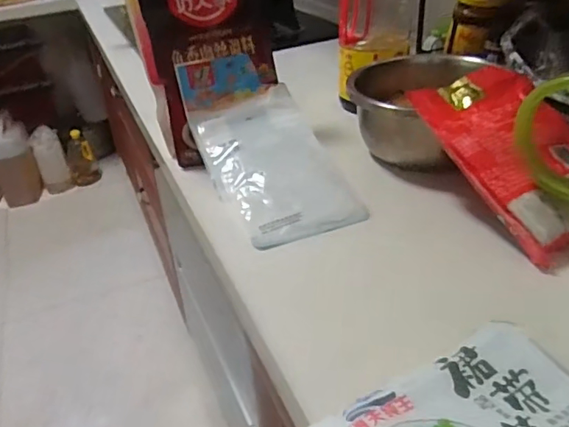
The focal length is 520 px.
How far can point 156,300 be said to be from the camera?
70.60 inches

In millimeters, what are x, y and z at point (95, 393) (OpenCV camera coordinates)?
(-550, 522, 1491)

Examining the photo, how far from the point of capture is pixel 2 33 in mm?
2388

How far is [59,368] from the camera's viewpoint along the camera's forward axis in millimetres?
1590

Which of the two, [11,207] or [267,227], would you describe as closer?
[267,227]

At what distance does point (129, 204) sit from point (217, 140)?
1.86 m

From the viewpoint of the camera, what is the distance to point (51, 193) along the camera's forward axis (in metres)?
2.56

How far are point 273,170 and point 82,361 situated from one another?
1.29 meters

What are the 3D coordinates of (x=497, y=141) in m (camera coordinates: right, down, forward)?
(0.199, -0.067, 0.496)

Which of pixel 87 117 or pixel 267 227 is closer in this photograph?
pixel 267 227

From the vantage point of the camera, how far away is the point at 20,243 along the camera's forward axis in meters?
2.19

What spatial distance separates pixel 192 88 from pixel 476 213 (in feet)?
1.19

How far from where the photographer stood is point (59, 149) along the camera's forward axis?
248.6 centimetres

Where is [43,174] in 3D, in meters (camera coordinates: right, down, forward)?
(-1.182, -0.190, 2.512)

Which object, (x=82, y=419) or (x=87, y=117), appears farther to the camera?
(x=87, y=117)

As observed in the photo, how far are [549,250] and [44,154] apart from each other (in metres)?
2.46

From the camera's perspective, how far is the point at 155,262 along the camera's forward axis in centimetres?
197.9

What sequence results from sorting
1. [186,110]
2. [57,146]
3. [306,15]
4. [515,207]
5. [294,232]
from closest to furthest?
[515,207] → [294,232] → [186,110] → [306,15] → [57,146]

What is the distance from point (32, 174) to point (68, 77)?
50.1cm

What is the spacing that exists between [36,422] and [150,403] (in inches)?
12.91

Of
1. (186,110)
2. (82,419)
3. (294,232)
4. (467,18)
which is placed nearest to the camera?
(294,232)

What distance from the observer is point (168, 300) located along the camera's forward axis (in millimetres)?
1776

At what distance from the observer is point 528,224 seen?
0.46 metres
